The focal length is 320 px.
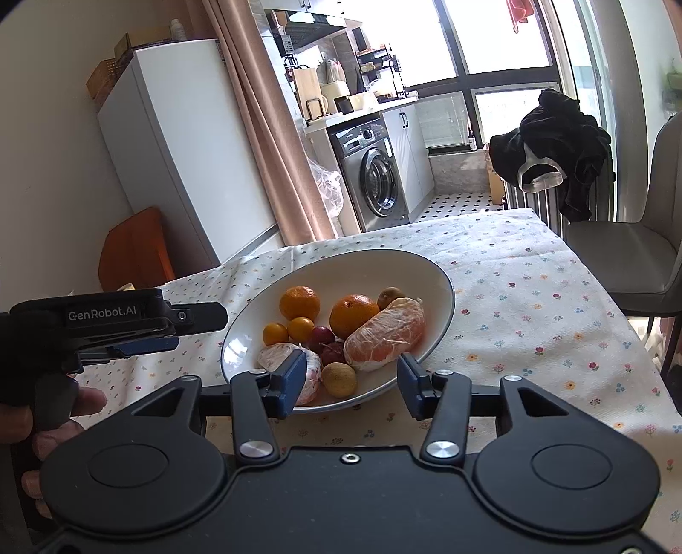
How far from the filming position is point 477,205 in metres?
2.286

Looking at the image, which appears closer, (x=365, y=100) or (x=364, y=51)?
(x=365, y=100)

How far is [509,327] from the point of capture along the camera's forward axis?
0.773 ft

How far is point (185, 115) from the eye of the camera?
0.886m

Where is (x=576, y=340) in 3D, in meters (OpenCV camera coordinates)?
(0.175, 0.045, 0.198)

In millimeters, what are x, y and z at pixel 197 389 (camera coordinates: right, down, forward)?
(-44, 31, 82)

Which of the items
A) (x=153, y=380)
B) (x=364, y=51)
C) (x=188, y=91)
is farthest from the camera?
(x=364, y=51)

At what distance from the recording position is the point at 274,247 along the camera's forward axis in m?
1.276

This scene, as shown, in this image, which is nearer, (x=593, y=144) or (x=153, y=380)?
(x=153, y=380)

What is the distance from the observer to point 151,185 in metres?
1.004

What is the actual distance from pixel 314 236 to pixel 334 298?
1053 mm

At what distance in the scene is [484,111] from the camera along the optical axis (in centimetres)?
222.0

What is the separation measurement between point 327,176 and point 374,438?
4.652 feet

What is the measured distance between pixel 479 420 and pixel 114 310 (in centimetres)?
21.7

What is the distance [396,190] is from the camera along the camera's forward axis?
2075 mm

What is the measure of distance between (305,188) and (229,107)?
1.566 ft

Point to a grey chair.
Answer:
[630, 255]

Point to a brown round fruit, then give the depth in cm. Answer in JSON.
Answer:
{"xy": [338, 379], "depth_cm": 21.6}

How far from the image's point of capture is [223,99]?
3.312 ft
